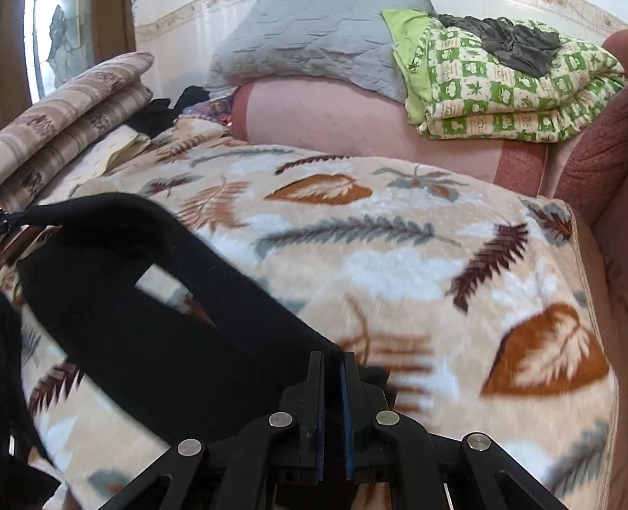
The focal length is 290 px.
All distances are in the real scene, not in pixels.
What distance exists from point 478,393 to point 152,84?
1.738 metres

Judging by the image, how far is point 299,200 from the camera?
1.432ft

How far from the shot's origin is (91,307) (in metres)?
0.259

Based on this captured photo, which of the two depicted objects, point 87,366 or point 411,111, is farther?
point 411,111

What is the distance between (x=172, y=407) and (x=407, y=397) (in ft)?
0.599

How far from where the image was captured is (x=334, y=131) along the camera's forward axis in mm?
629

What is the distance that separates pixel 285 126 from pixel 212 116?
0.283 m

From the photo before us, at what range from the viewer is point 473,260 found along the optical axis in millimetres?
315

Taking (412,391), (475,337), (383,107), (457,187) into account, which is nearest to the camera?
(412,391)

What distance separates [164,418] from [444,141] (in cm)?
61.2

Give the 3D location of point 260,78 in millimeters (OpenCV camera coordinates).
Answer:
(-150, -489, 690)

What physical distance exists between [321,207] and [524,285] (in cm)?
29.2

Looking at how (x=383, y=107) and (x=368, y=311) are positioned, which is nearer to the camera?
(x=368, y=311)

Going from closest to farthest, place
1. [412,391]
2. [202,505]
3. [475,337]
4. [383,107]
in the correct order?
[202,505] < [412,391] < [475,337] < [383,107]

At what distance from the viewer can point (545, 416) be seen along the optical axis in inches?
6.11

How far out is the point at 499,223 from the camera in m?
0.373

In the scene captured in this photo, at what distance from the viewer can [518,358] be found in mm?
206

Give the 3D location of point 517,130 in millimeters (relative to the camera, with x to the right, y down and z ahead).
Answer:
(365, -241, 406)

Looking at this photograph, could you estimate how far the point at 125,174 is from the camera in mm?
562

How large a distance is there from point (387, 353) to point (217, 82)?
85.2 cm

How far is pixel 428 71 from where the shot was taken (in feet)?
1.398

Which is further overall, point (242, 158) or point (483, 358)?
point (242, 158)

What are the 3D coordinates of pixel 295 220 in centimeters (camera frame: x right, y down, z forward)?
(-2.5, -4.6, 39.2)
